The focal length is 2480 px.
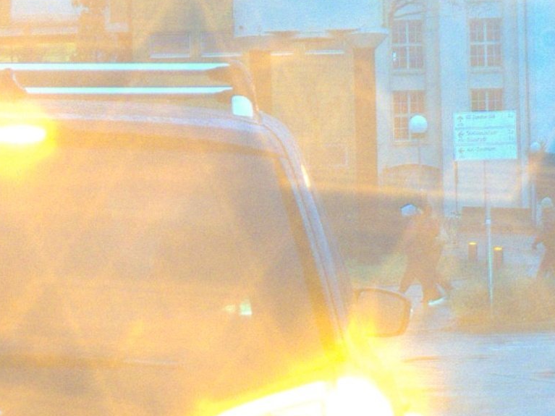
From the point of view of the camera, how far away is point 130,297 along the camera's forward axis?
479 centimetres

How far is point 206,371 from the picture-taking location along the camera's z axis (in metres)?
4.78

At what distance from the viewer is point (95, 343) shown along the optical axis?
187 inches

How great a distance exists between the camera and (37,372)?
474 cm

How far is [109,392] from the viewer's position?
187 inches

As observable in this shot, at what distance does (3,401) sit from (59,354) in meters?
0.14

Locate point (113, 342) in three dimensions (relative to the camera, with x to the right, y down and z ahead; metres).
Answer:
(-0.31, 0.26, 4.77)

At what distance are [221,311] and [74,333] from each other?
0.94 feet

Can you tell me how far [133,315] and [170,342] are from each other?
0.30 feet

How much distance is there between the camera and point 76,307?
4.75 m

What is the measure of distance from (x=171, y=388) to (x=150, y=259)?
0.82ft

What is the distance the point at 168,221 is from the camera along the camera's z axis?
4753 millimetres

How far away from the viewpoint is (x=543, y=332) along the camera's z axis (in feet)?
41.6

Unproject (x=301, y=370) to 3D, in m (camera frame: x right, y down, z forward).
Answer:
(0.05, 0.31, 4.69)

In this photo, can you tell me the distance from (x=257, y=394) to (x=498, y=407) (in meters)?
7.99

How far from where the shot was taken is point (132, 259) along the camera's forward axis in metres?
4.74

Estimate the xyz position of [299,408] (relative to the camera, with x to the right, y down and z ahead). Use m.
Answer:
(0.04, 0.38, 4.79)
